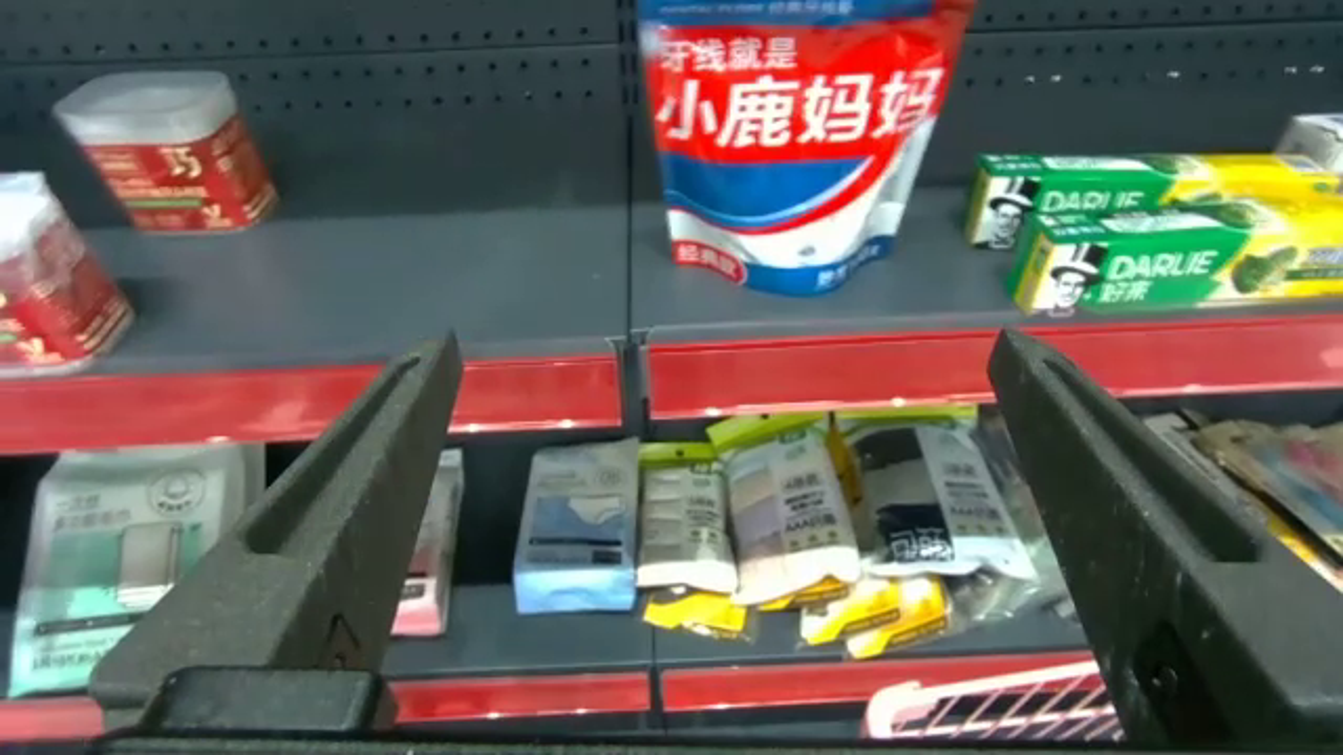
the tubs breadth ... 89 millimetres
the tubs observed depth ... 407 millimetres
the pouch depth from viewpoint ... 329 millimetres
